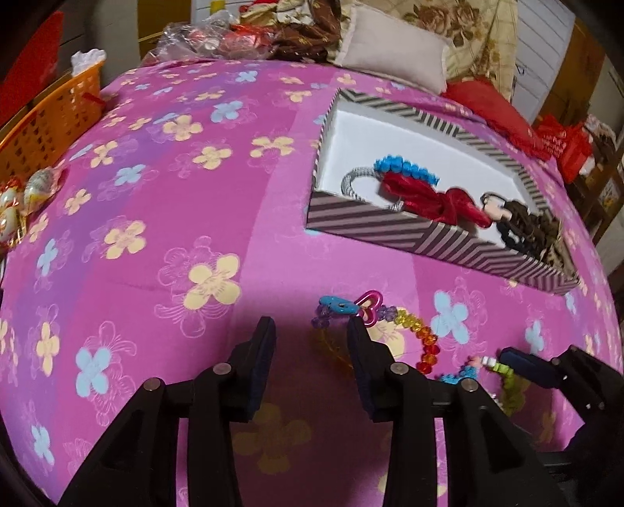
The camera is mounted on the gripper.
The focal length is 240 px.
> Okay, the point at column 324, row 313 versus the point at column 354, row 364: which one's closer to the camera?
The point at column 354, row 364, I think.
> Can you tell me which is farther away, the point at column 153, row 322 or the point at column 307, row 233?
The point at column 307, row 233 lies farther out.
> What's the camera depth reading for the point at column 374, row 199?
I'd estimate 19.2 centimeters.
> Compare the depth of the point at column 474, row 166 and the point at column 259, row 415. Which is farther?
It would be the point at column 474, row 166.
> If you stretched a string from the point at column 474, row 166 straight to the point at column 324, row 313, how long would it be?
It comes to 31.2 centimeters.
